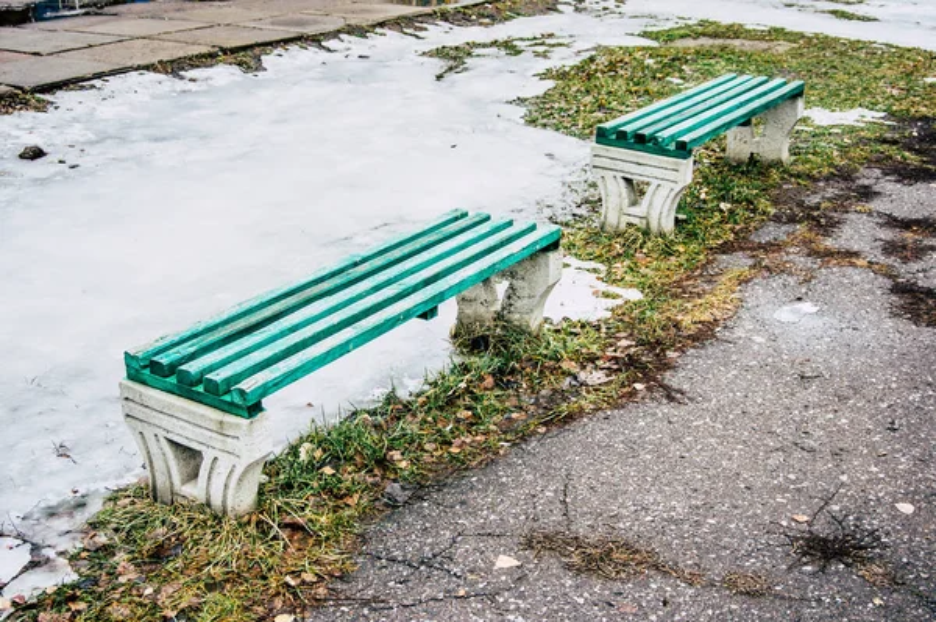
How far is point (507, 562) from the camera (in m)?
3.135
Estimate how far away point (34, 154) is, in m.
6.793
